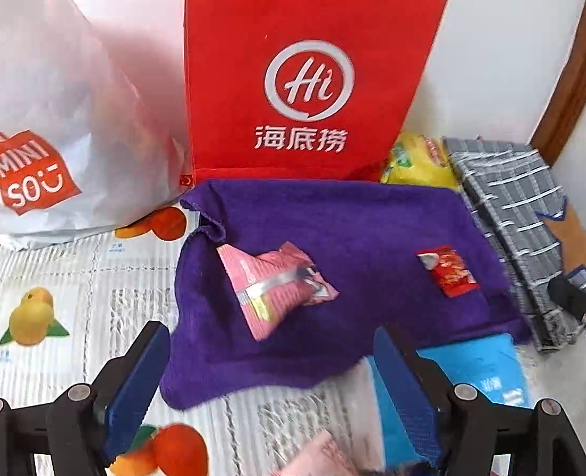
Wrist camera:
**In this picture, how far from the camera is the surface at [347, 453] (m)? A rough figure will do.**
0.22 metres

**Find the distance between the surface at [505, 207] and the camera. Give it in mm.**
419 millimetres

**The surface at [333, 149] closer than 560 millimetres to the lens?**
yes

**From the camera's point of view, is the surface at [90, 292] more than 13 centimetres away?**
yes

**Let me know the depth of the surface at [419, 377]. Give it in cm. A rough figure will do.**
8 centimetres

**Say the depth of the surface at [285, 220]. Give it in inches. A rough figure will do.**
14 inches

